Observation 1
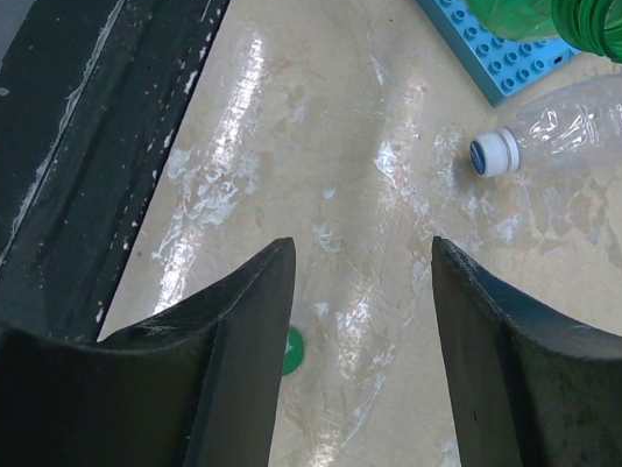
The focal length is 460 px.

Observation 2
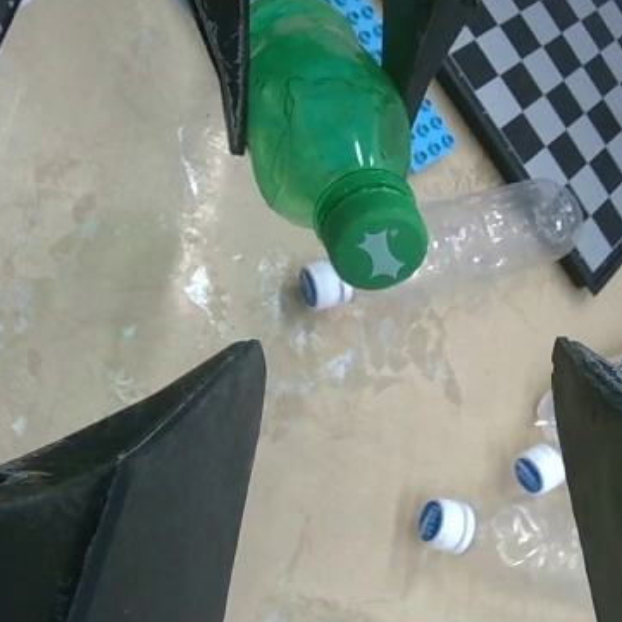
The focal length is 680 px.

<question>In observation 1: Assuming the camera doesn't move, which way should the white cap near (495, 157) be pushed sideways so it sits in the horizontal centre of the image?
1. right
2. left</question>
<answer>2. left</answer>
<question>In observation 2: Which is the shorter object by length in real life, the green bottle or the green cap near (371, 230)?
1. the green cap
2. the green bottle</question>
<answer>1. the green cap</answer>
